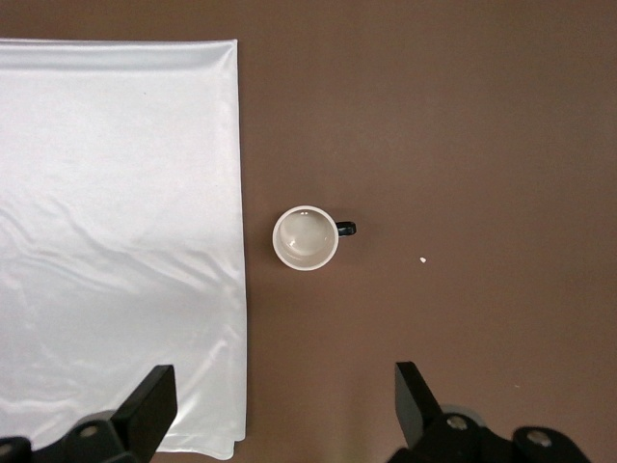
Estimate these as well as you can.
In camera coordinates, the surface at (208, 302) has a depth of 63.3 cm.
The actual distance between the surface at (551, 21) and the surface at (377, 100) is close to 30.1 cm.
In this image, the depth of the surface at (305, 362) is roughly 65.2 cm.
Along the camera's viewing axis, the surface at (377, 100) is 59.7 cm out.
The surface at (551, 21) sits 58.6 cm from the camera.
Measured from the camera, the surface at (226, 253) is 62.3 cm away.
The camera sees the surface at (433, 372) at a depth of 65.9 cm.
